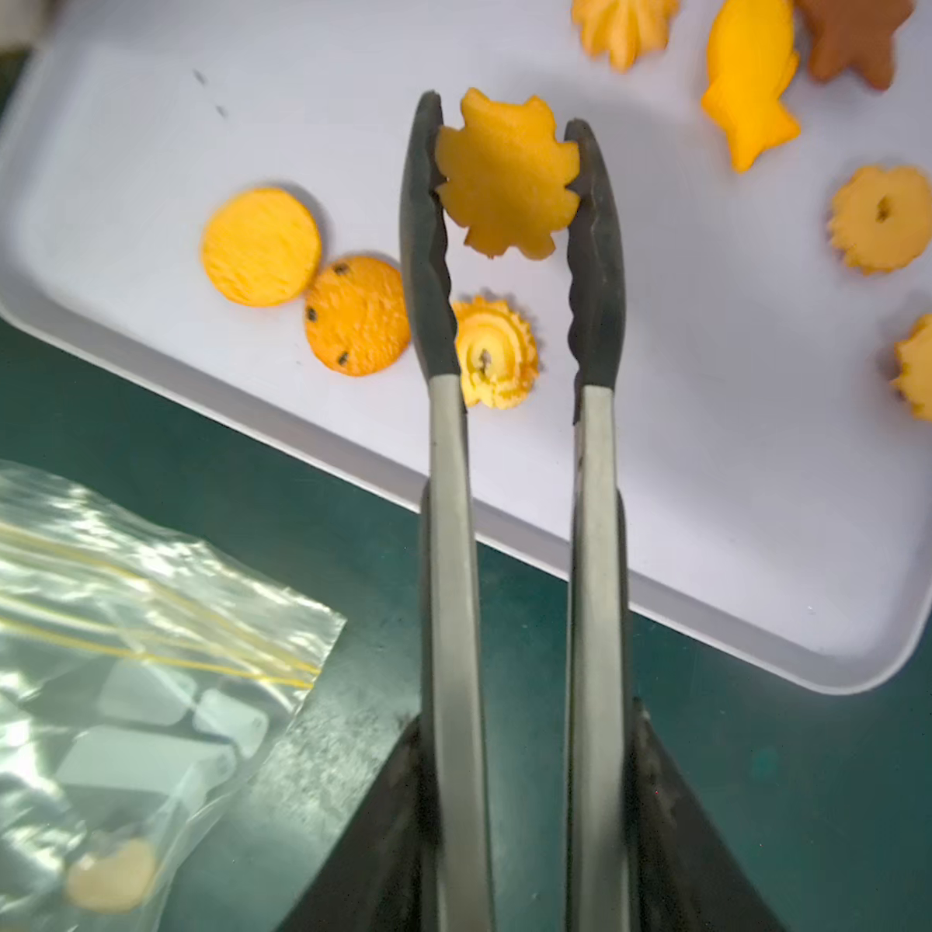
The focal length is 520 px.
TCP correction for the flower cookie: left 4 mm; up 86 mm
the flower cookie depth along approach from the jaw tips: 72 mm
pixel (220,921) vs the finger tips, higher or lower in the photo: lower
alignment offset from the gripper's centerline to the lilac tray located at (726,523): right 80 mm; down 29 mm
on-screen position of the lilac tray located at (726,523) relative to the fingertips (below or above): above
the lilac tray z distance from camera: 209 mm
